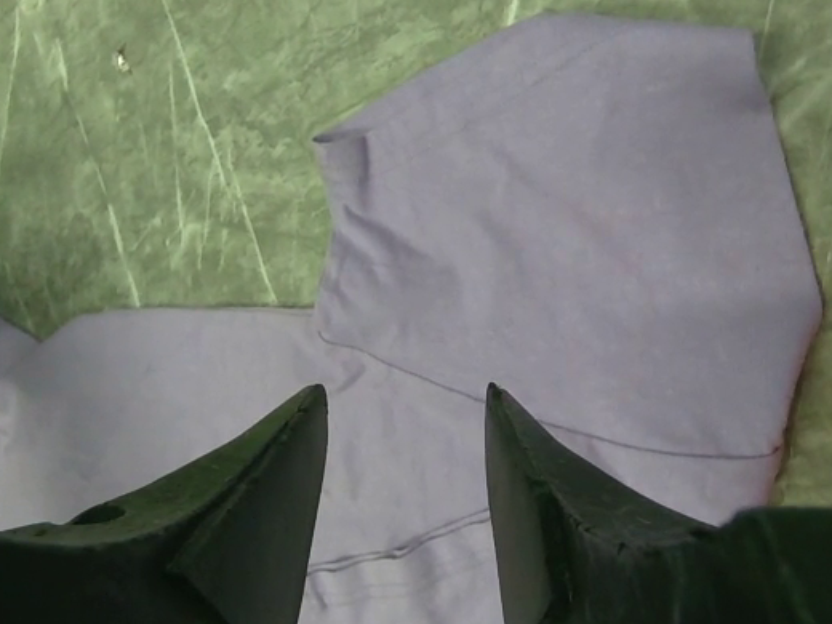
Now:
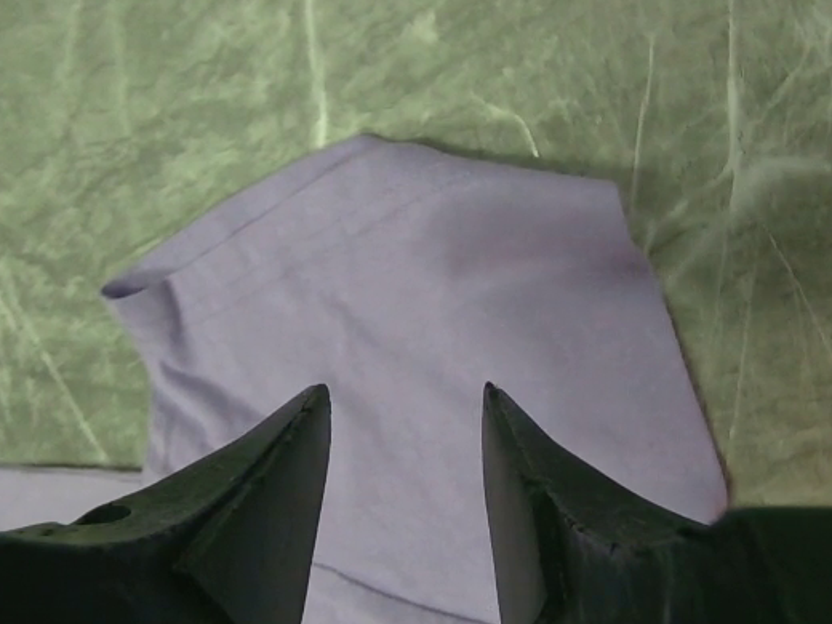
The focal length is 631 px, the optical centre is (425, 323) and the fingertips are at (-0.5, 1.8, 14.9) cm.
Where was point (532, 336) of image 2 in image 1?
[665, 172]
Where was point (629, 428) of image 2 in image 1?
[739, 253]
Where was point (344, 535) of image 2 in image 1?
[474, 356]
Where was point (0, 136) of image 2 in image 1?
[251, 27]
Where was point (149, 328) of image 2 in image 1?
[345, 172]
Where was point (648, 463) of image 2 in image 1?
[753, 285]
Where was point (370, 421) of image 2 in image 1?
[515, 252]
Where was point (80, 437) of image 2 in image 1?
[257, 280]
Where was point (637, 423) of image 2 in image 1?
[746, 249]
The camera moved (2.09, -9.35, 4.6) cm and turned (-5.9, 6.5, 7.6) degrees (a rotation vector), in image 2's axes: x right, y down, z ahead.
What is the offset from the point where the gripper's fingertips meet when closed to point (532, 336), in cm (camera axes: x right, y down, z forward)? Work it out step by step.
In image 1: (665, 172)
Lens distortion: small
Corrected for the turn = (665, 172) rotated by (5.9, -6.5, -7.6) degrees = (567, 82)
Disparity in y = 82 - 336 = -254 px
Pixels from centre = 82 - 323 = -241 px
Depth = (focal length * move down - pixels from centre * move ahead) / disparity = (631 * (-9.35) - (-241) * 4.6) / (-254) = (-5899.85 - (-1108.6)) / (-254) = -4791.25 / (-254) = 18.9 cm
Right of the camera = (x - centre x) * depth / focal length = (532 - 425) * 18.9 / 631 = 3.2 cm
Down from the camera = (y - centre y) * depth / focal length = (336 - 323) * 18.9 / 631 = 0.4 cm
Offset = (right, down, depth) - fingertips = (3.2, 0.4, 18.9) - (-0.5, 1.8, 14.9) = (3.7, -1.4, 4.0) cm
Between the fingers? no
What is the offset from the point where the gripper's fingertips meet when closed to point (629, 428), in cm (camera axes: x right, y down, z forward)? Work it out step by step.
In image 1: (739, 253)
Lens distortion: small
Corrected for the turn = (739, 253) rotated by (5.9, -6.5, -7.6) degrees = (644, 156)
Disparity in y = 156 - 428 = -272 px
Pixels from centre = 156 - 323 = -167 px
Depth = (focal length * move down - pixels from centre * move ahead) / disparity = (631 * (-9.35) - (-167) * 4.6) / (-272) = (-5899.85 - (-768.2)) / (-272) = -5131.65 / (-272) = 18.9 cm
Right of the camera = (x - centre x) * depth / focal length = (629 - 425) * 18.9 / 631 = 6.1 cm
Down from the camera = (y - centre y) * depth / focal length = (428 - 323) * 18.9 / 631 = 3.1 cm
Offset = (right, down, depth) - fingertips = (6.1, 3.1, 18.9) - (-0.5, 1.8, 14.9) = (6.6, 1.3, 4.0) cm
Between the fingers? no
